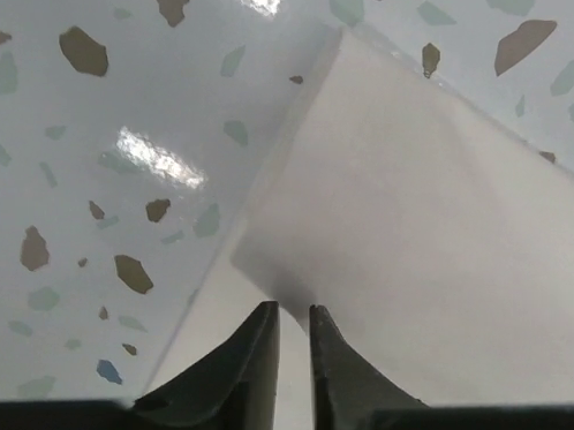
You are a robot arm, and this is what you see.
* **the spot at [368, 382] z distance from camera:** 0.080 m.
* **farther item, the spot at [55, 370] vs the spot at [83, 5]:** The spot at [55, 370].
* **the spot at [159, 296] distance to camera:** 0.207 m.
